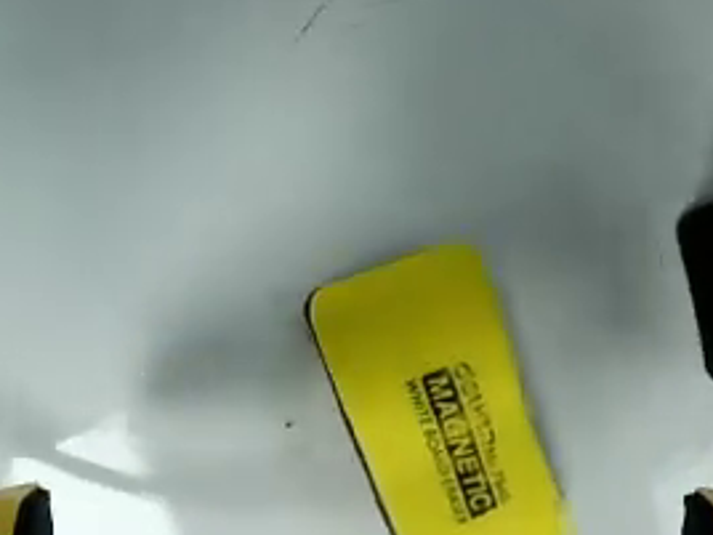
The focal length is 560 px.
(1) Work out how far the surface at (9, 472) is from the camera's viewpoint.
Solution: 15.2cm.
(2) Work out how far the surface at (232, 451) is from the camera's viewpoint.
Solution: 16.5cm.
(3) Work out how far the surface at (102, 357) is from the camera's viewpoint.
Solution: 16.1cm.
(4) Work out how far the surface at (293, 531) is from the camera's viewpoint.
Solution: 16.5cm.
